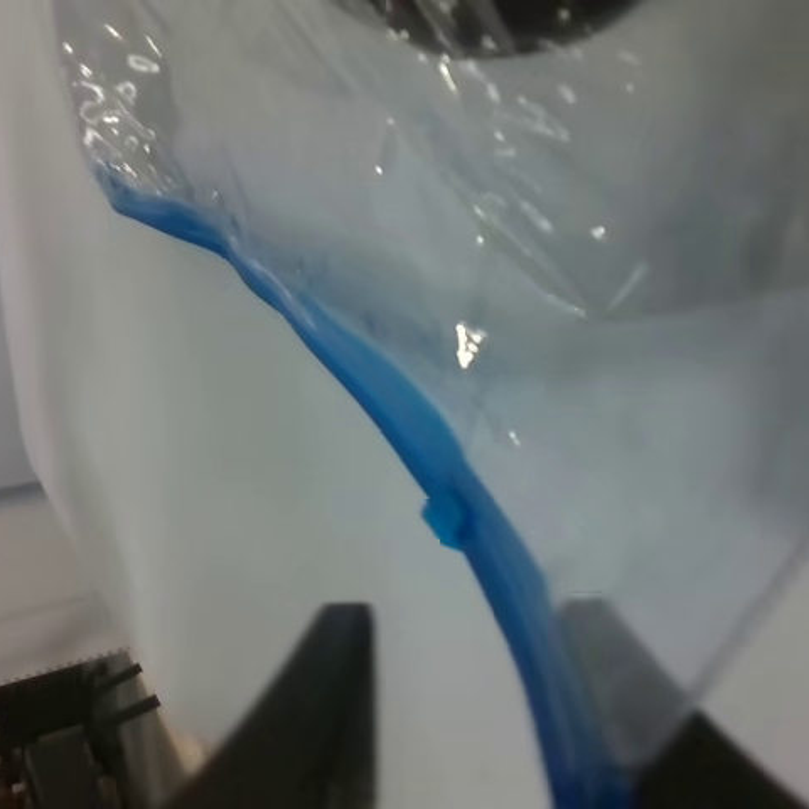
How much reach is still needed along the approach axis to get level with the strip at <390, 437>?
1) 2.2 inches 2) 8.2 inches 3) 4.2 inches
3
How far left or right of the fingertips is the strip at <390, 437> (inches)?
Left 0.4 inches
